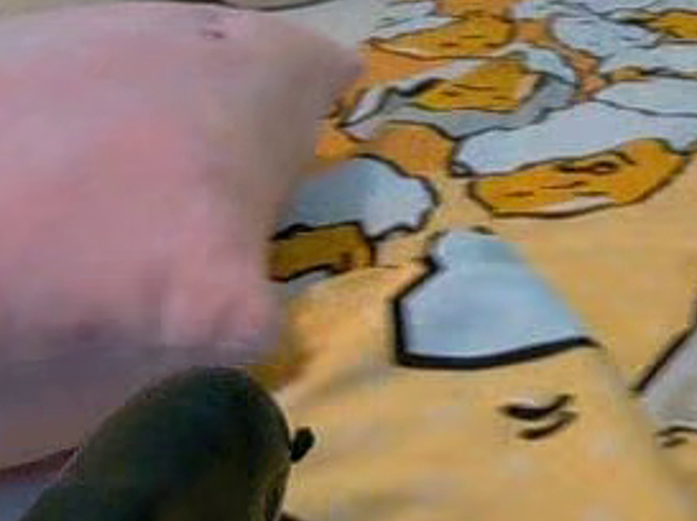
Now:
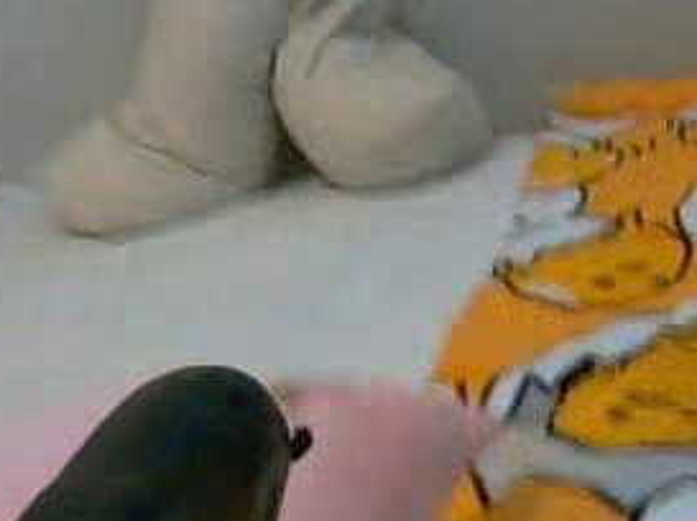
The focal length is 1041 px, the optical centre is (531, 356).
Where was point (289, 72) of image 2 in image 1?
out of view
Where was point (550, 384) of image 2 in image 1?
[406, 91]
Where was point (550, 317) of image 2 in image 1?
[406, 61]
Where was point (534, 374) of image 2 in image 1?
[395, 86]
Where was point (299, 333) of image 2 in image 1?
hidden
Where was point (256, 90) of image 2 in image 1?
out of view
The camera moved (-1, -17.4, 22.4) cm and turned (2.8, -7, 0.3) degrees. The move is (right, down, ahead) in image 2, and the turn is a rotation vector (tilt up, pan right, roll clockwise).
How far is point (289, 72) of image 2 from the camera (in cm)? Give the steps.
Match in image 1: out of view, so can't triangulate
Depth by eye ≈ 99.3 cm
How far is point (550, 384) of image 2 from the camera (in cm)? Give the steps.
Match in image 1: (406, 91)
Lens distortion: small
With the camera's turn undone = (406, 91) rotated by (-2.8, 7, -0.3) degrees = (533, 147)
Shift in y = 147 − 384 = -237 px
Pixels from centre = 147 − 356 = -209 px
Depth = (focal length × move down − pixels from centre × move ahead) / shift = (1041 × (-17.4) − (-209) × 22.4) / (-237) = (-18113.4 − (-4681.6)) / (-237) = -13431.8 / (-237) = 56.7 cm
